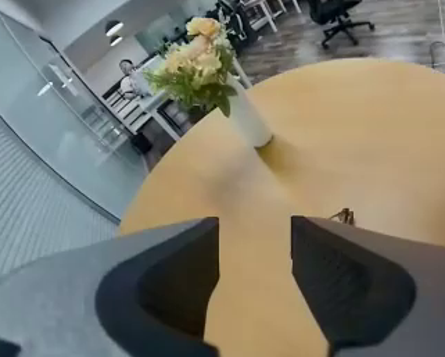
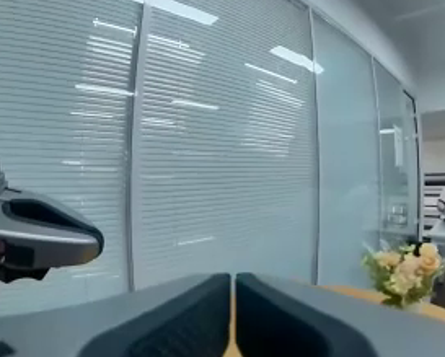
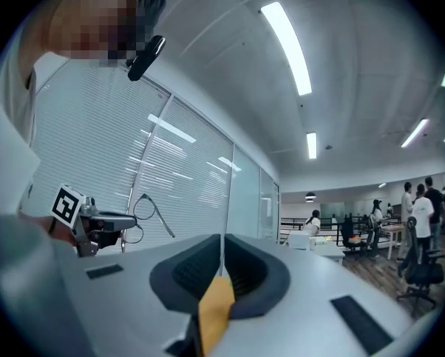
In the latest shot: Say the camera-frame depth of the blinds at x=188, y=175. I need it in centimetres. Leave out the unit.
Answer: 105
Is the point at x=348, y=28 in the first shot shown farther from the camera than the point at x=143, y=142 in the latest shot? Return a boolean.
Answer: True
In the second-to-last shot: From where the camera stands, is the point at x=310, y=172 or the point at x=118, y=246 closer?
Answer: point at x=118, y=246
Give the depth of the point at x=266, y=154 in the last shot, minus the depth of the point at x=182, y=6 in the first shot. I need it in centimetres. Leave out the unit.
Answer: -66
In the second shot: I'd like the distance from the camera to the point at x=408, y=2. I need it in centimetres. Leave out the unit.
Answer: 238
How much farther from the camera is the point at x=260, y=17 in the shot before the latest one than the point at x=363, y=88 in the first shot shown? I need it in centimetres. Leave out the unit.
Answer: 75
